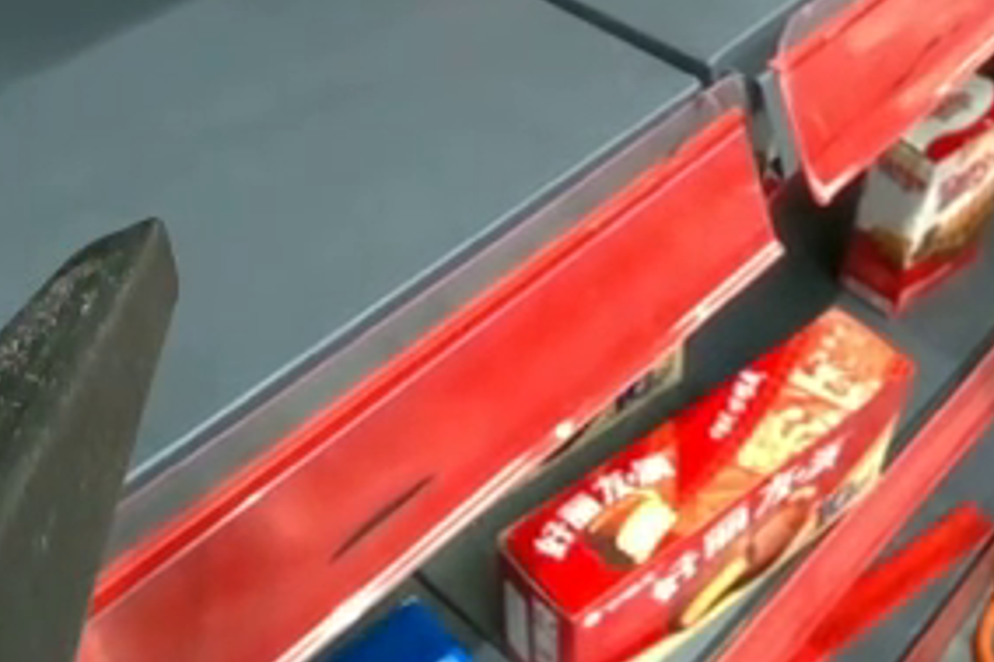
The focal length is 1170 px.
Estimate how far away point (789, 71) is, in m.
0.282
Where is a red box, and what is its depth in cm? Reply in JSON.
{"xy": [642, 555], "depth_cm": 54.9}
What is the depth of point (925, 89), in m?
0.326
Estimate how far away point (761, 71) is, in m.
0.281
